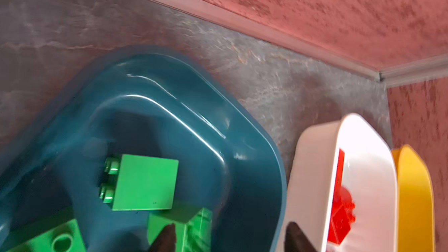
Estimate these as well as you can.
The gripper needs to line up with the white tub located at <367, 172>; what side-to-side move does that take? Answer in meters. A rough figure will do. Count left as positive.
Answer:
-0.21
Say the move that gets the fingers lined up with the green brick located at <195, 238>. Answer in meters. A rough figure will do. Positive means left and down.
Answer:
(0.02, 0.05)
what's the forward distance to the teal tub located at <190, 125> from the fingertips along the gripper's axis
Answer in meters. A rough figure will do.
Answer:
0.11
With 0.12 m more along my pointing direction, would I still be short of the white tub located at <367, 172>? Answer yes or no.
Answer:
Yes
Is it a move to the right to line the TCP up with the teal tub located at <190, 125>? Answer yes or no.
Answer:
No
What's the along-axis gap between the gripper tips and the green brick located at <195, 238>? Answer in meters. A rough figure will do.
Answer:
0.03
